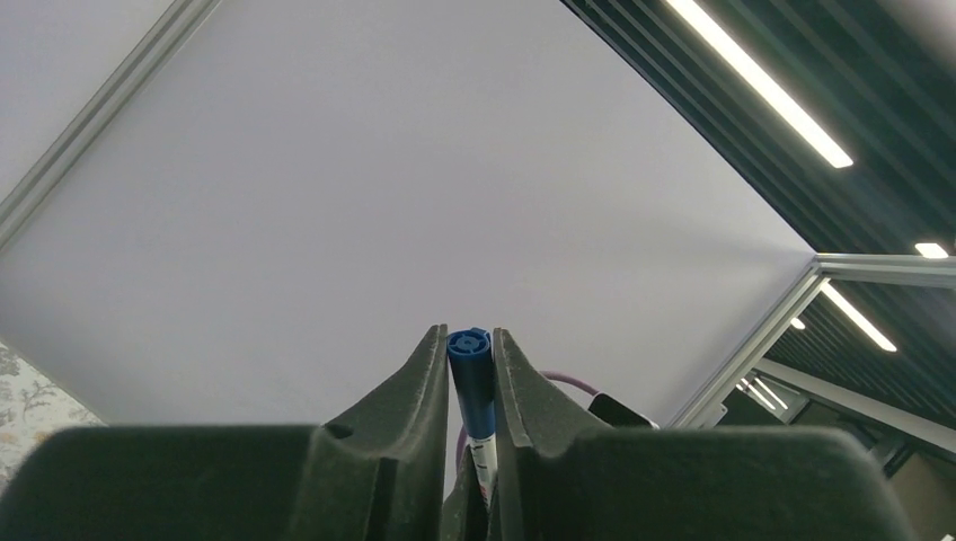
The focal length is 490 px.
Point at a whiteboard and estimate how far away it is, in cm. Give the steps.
Pixel: (387, 168)
Edge pixels: (43, 210), (774, 212)
Size in pixels = sqrt((774 - 43)^2 + (212 - 210)^2) = 731 px
Physical size ≈ 118.7 cm
Depth = focal length * physical size / size in pixels = 490 * 118.7 / 731 = 79.6 cm
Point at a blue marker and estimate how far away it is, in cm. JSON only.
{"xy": [469, 343], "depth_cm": 13.4}
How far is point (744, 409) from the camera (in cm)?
94.1
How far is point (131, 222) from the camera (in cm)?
75.8
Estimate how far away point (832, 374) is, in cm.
446.4
